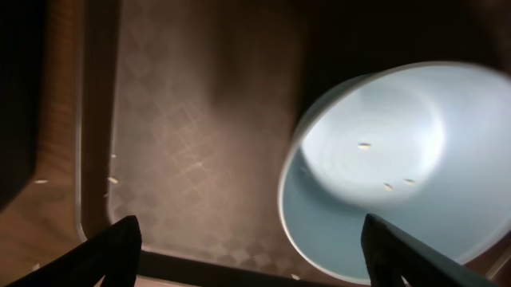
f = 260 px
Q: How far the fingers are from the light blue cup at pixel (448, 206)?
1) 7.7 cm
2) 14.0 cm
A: 2
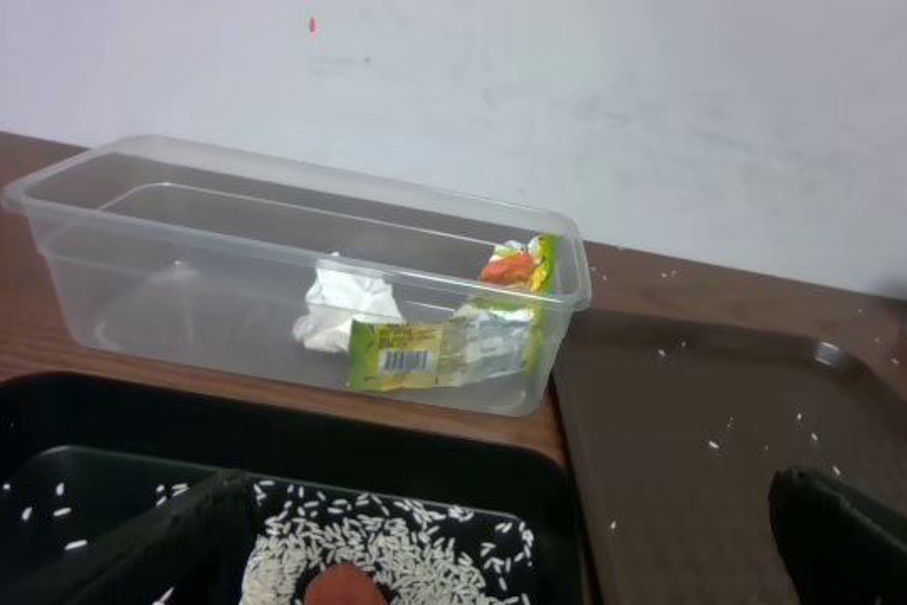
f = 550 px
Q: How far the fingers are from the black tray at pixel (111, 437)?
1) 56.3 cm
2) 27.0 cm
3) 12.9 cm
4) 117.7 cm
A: 2
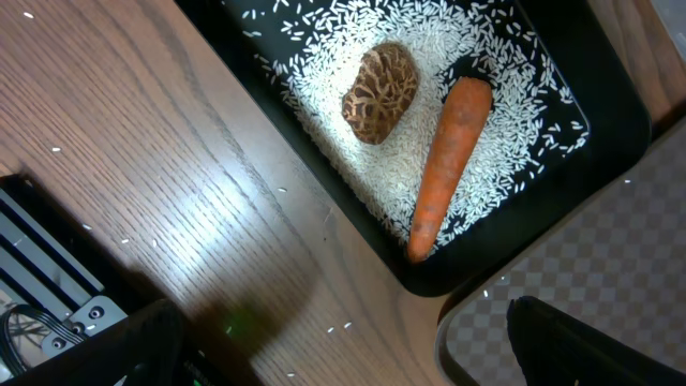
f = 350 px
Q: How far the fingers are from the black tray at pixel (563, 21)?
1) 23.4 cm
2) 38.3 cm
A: 1
